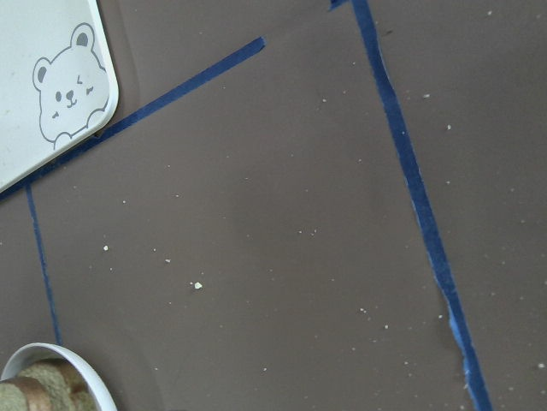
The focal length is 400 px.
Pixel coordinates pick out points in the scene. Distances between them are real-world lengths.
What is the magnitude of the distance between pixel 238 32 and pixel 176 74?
6.8 cm

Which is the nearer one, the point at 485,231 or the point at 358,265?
the point at 485,231

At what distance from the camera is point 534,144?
217mm

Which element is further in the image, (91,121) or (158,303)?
(91,121)

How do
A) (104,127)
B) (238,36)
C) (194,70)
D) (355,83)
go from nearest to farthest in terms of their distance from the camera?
(355,83)
(238,36)
(194,70)
(104,127)

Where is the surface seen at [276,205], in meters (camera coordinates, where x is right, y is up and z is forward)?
(0.001, -0.001, 0.295)

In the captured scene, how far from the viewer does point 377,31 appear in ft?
0.839

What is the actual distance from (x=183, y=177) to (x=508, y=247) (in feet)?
0.801

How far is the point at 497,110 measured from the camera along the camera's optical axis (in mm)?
225

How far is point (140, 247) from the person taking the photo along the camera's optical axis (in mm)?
365

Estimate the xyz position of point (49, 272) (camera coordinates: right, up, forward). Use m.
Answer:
(-0.247, -0.075, 0.432)

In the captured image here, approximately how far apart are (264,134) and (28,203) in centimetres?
31.4

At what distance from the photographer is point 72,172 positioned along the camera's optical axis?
0.409 metres

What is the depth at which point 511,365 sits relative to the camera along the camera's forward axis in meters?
0.224

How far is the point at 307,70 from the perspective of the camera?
0.280 meters

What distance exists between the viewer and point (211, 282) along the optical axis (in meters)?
0.326

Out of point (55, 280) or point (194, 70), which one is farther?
point (55, 280)

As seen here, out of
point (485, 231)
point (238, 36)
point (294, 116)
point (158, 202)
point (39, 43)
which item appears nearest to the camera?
point (485, 231)

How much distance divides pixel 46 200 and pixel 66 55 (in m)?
0.155

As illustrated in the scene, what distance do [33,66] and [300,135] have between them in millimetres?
333

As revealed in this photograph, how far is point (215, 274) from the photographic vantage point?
1.062ft

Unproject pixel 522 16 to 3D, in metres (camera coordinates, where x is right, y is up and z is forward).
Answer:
(0.137, 0.104, 0.217)

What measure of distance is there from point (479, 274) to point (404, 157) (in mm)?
82
